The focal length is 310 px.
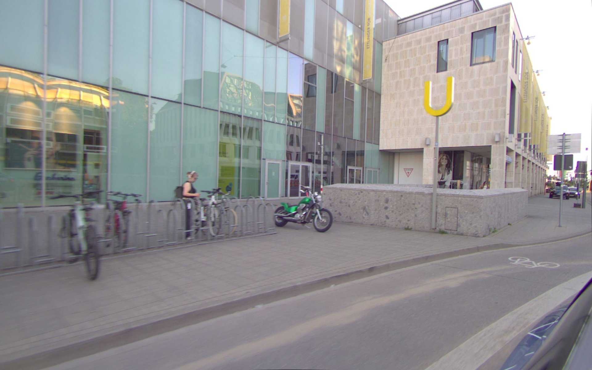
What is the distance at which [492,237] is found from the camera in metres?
7.92

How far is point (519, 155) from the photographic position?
96.9 ft

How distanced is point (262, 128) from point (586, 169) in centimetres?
2467

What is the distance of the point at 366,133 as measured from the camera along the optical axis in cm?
2671

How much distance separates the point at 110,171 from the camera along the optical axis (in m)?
12.1

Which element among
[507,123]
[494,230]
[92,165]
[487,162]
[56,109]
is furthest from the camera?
[56,109]

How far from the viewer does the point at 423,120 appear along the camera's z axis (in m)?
26.0

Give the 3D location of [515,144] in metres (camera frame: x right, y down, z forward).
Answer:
(17.92, -2.86, 24.55)

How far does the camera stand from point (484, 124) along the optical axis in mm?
22942

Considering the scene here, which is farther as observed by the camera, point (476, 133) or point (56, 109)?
point (56, 109)

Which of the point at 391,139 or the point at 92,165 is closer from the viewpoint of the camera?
the point at 92,165

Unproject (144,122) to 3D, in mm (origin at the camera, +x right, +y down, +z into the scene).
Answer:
(-6269, -2422, 12986)

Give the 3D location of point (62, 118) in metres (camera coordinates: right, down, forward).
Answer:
(-32.60, -8.54, 43.49)

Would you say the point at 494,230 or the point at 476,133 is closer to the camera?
the point at 494,230

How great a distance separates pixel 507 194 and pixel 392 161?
20680 millimetres

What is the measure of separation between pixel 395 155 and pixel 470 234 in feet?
78.0

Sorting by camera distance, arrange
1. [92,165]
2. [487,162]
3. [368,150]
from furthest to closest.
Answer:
[487,162] > [368,150] > [92,165]

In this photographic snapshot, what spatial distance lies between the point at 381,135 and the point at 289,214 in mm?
21354

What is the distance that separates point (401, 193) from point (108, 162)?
35.8 feet

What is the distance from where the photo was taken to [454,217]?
27.9ft

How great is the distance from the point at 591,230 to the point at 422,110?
16.9 m

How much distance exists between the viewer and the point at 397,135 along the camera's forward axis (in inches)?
1081

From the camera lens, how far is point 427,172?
25.7 m
